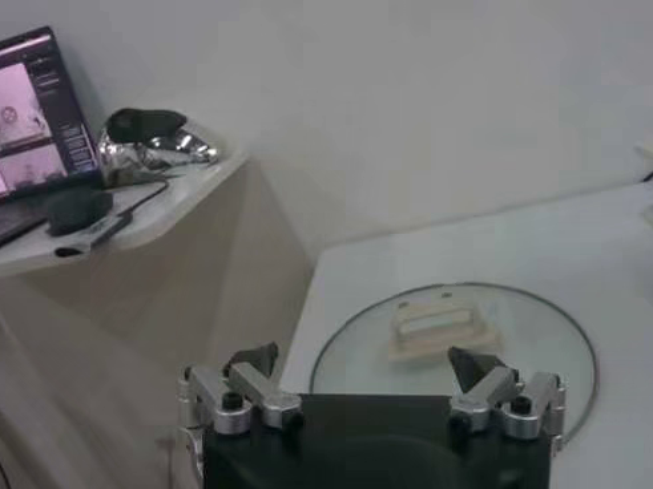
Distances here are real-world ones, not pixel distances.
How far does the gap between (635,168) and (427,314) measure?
0.50 m

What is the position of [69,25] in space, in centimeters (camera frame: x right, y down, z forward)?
(-39.6, -33.8, 69.2)

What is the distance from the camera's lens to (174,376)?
991 millimetres

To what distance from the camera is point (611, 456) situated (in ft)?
1.02

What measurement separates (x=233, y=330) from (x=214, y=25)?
56.3 cm

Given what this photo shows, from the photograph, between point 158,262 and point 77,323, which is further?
point 77,323

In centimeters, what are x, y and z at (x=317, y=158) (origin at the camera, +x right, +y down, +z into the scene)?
(-1.5, -14.2, 72.8)

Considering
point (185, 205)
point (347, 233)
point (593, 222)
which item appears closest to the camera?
point (185, 205)

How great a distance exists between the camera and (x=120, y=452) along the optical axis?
1139mm

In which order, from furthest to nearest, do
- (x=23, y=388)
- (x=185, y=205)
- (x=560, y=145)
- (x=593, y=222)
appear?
1. (x=23, y=388)
2. (x=560, y=145)
3. (x=593, y=222)
4. (x=185, y=205)

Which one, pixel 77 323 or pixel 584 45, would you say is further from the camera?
pixel 77 323

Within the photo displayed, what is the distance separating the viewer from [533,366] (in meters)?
0.41

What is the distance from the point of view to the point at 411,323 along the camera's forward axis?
0.43 meters

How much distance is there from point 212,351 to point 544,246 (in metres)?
0.69

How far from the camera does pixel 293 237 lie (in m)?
0.80

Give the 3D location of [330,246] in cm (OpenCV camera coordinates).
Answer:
(0.8, 0.4, 79.5)

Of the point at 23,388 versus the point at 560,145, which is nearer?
the point at 560,145

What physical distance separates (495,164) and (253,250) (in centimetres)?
45.0

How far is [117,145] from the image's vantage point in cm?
68.6

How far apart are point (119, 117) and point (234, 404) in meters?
0.65

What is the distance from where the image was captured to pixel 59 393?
41.90 inches

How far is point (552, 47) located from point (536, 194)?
0.22 metres

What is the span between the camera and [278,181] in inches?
29.70
